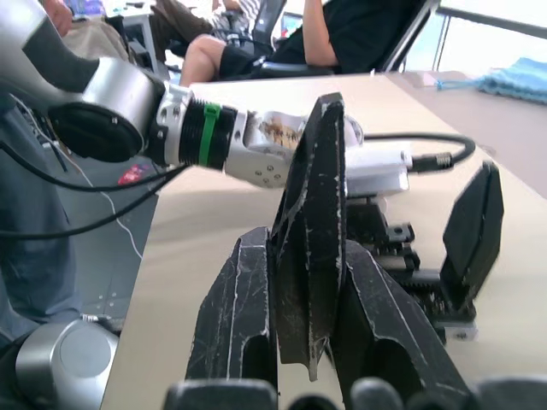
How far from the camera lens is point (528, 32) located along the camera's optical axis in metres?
0.856

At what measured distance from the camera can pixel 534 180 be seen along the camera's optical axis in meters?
0.352

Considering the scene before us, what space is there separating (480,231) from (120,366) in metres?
0.219

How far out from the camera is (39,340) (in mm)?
336

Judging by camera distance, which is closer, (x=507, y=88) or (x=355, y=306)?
(x=355, y=306)

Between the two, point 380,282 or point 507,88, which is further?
point 507,88

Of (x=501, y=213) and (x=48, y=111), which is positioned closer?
(x=501, y=213)

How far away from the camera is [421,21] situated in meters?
1.034

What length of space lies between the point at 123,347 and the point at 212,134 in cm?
16.7

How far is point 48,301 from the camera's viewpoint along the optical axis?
2.889 feet

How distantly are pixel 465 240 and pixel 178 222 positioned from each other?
0.252 m

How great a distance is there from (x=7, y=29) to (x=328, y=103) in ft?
0.820

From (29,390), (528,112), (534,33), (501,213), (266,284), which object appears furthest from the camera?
(534,33)

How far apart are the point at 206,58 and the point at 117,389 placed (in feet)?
4.538

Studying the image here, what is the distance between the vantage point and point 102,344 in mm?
366

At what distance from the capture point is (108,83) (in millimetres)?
249

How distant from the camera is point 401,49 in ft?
3.560

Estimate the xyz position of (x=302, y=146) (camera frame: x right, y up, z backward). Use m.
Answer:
(0.006, 0.013, -0.074)

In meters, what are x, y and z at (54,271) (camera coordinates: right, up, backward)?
(-0.577, -0.165, -0.869)

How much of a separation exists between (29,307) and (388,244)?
981mm

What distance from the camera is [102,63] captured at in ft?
0.840

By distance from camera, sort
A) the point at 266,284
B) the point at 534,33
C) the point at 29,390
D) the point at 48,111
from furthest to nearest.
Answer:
1. the point at 534,33
2. the point at 29,390
3. the point at 48,111
4. the point at 266,284

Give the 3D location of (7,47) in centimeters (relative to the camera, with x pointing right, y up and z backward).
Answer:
(-17.4, 10.4, -21.5)
